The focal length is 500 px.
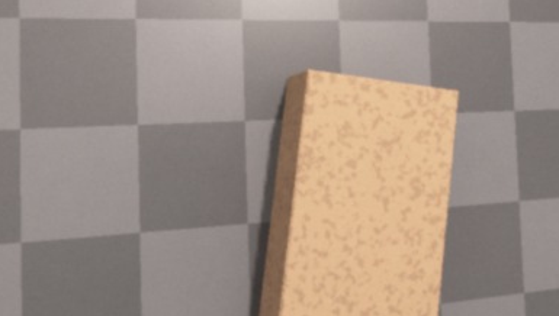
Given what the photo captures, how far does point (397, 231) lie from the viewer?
0.187m

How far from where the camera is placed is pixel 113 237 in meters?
0.210

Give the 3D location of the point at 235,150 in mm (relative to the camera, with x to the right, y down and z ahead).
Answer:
(-18, -4, 215)

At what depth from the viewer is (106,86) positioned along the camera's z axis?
0.204 m

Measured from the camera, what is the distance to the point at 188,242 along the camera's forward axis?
8.48 inches

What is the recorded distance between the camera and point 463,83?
9.08 inches

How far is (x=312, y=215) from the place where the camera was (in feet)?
0.594

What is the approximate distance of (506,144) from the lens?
23.7cm

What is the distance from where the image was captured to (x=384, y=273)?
188 mm

